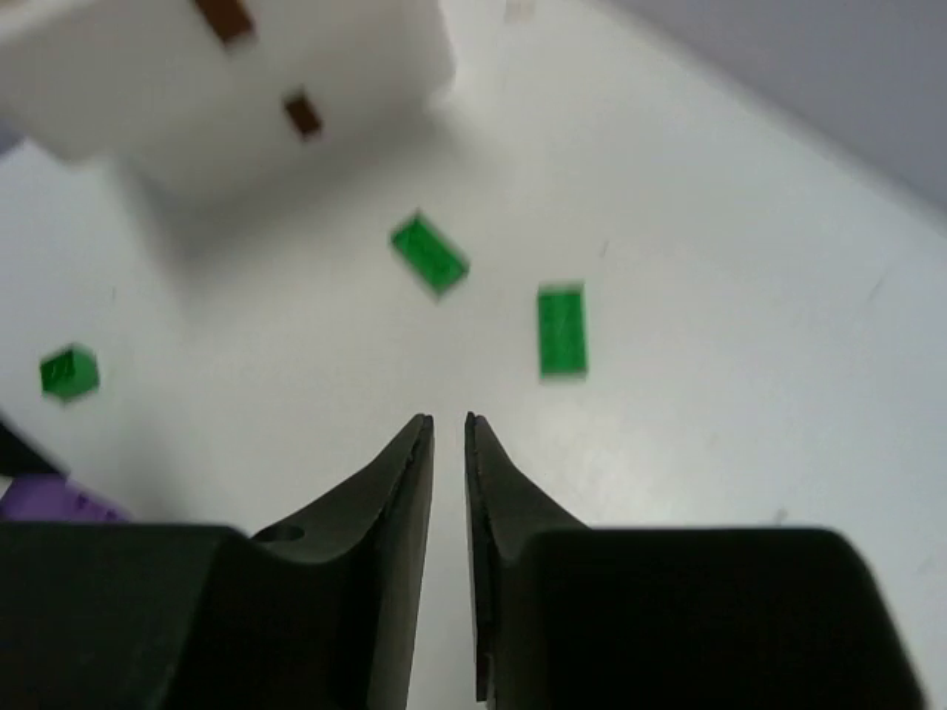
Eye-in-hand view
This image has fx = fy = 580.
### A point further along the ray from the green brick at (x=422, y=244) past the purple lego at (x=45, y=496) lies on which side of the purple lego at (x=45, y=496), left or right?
left

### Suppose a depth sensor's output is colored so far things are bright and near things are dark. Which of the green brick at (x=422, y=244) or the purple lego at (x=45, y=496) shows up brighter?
the green brick

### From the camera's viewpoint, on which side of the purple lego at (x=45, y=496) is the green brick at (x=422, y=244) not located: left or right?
left

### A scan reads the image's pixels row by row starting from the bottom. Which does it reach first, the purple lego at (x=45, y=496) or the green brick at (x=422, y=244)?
the purple lego

